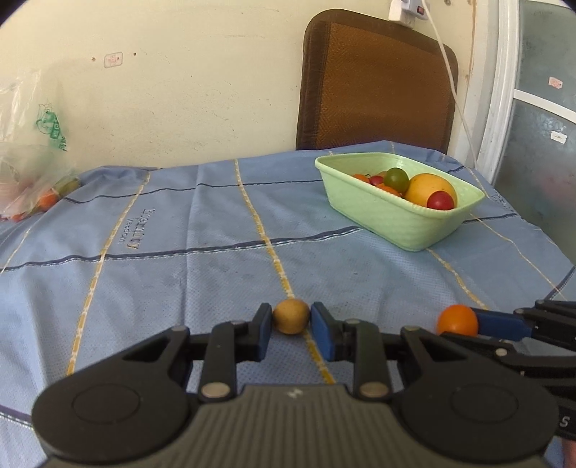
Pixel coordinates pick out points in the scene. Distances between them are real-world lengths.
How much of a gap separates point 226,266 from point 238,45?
36.3cm

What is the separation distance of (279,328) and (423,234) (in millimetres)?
155

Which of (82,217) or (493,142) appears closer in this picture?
(82,217)

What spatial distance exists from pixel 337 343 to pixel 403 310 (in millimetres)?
98

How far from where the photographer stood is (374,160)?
14.38 inches

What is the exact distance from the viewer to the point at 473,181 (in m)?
0.450

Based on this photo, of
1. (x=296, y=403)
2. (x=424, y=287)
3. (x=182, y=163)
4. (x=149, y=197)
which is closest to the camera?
(x=296, y=403)

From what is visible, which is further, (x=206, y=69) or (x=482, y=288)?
(x=206, y=69)

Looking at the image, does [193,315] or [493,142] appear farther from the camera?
[493,142]

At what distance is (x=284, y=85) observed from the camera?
39.5cm

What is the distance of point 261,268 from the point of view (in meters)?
0.210

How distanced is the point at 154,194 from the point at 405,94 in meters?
0.487

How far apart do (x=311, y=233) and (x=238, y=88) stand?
297 mm

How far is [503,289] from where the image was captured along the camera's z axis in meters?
0.202

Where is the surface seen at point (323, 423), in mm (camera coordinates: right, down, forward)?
(6, 38, 49)

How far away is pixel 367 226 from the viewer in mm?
272

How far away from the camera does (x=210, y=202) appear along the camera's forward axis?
1.006 ft

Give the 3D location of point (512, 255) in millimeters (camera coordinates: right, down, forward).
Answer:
(273, 9, 255)

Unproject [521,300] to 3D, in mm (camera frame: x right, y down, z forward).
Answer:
(222, 52, 189)

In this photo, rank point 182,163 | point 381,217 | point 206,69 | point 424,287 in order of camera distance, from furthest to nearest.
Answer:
1. point 182,163
2. point 206,69
3. point 381,217
4. point 424,287

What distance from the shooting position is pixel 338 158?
32.8cm

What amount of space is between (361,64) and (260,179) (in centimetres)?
27.7

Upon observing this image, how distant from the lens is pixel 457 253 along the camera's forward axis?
0.807ft
